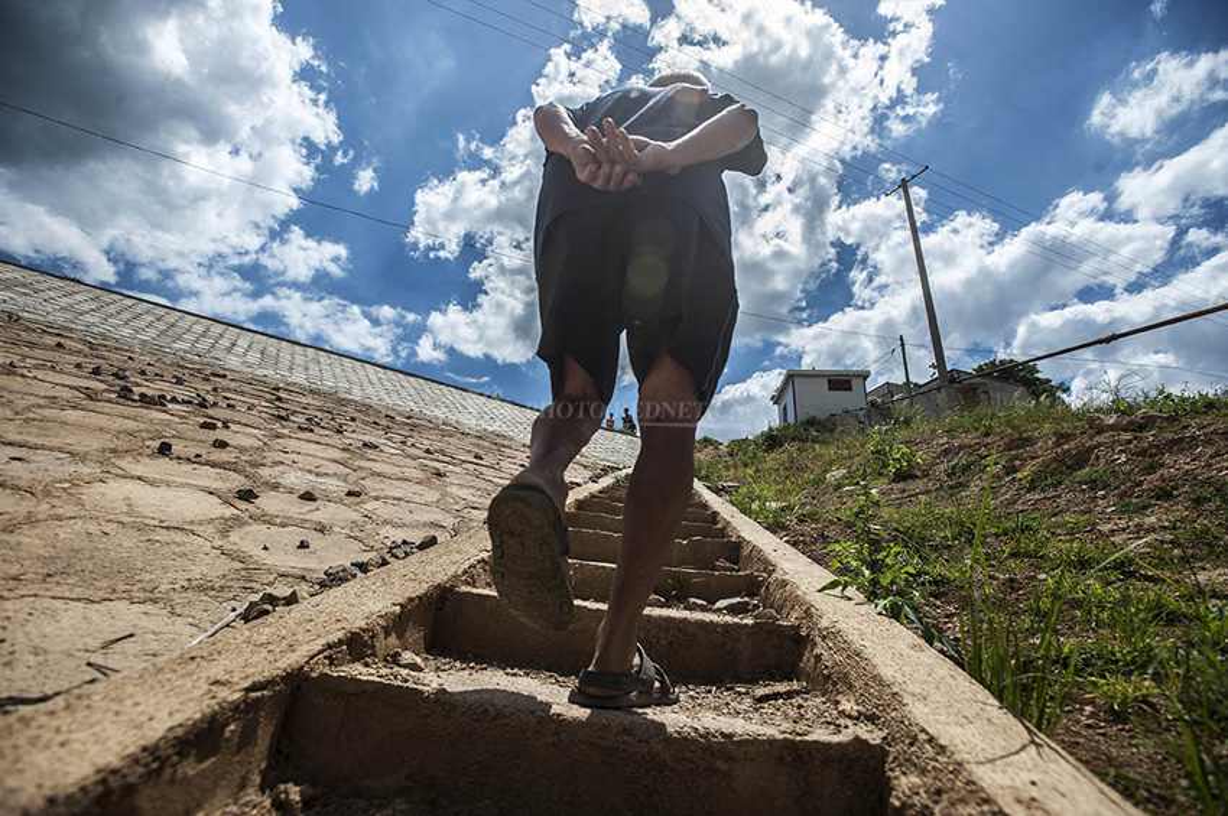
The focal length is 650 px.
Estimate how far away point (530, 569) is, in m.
1.164
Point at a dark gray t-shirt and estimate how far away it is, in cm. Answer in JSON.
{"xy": [655, 126], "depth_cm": 147.4}
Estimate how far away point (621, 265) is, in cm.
135.3
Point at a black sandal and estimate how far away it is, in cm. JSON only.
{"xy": [627, 683], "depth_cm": 116.0}
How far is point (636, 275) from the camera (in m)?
1.320
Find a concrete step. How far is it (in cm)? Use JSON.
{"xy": [561, 750], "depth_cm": 101.7}
